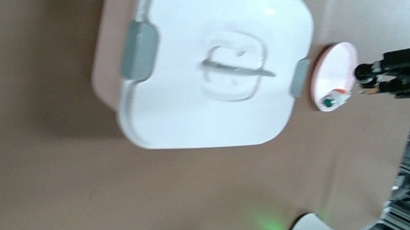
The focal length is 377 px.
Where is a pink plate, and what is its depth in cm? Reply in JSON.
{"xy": [332, 75], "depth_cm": 98.0}
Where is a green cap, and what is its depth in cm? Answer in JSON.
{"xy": [329, 101], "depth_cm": 100.0}
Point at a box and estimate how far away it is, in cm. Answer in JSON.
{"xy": [215, 54], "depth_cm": 49.2}
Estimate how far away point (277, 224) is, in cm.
103.9
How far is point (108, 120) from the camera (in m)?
0.601
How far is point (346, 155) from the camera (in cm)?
118.8
